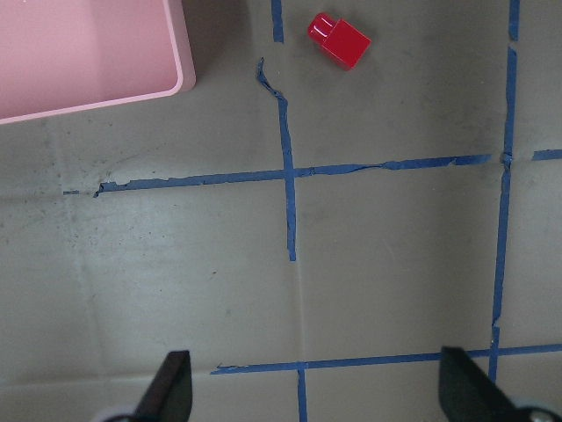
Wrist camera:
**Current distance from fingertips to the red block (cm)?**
31.6

